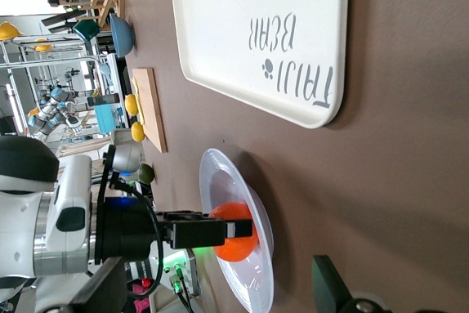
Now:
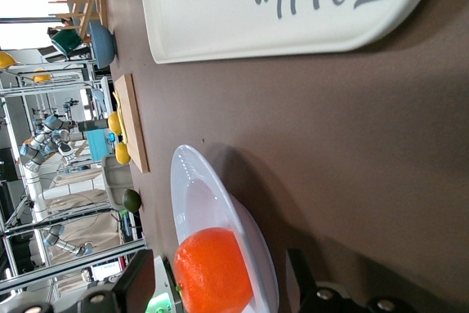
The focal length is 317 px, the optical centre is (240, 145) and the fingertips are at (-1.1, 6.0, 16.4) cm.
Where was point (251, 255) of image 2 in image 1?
[258, 218]
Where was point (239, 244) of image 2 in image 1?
[253, 212]
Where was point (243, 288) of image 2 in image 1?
[252, 238]
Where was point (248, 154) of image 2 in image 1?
[257, 157]
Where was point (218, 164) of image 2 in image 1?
[235, 159]
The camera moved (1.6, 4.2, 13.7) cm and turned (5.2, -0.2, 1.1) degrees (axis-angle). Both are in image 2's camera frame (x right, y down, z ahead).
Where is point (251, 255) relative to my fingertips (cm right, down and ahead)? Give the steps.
In image 1: (258, 218)
Lens distortion: small, but the shift is too small to rely on once the turn is undone
Depth ≈ 16.8 cm
Right of the camera = (x - centre x) * depth / focal length = (251 - 240) * 16.8 / 317 = 0.6 cm
Down from the camera = (y - centre y) * depth / focal length = (255 - 145) * 16.8 / 317 = 5.8 cm
Offset = (right, down, depth) - fingertips = (0.6, 5.8, 16.8) - (-1.1, 6.0, 16.4) = (1.7, -0.2, 0.4) cm
Is that point where the fingertips would close? yes
